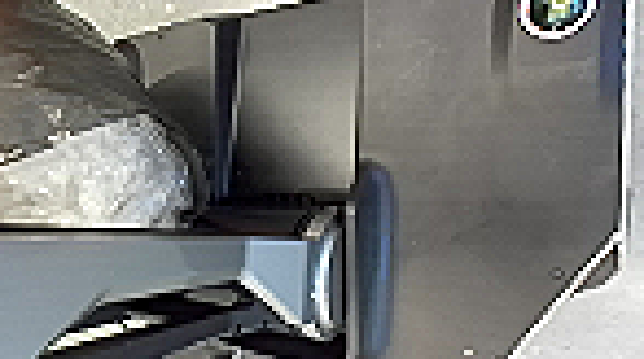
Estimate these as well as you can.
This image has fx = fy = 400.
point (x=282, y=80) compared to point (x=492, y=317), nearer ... Point (x=492, y=317)
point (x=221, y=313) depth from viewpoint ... 293 millimeters
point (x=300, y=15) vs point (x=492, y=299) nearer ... Point (x=492, y=299)
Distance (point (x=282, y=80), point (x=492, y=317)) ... 352 millimeters
